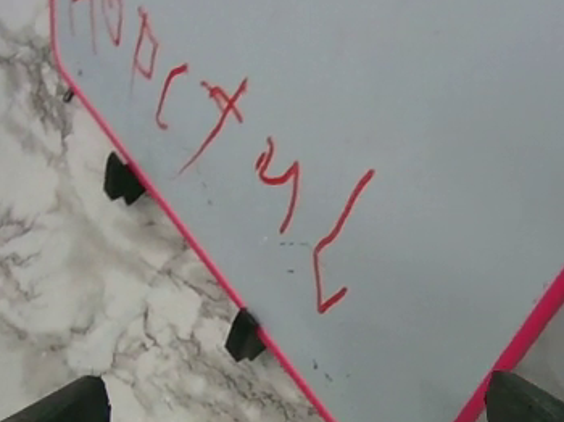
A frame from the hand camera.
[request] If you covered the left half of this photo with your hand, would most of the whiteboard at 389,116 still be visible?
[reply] yes
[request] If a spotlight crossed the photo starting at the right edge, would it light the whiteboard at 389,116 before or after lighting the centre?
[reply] before
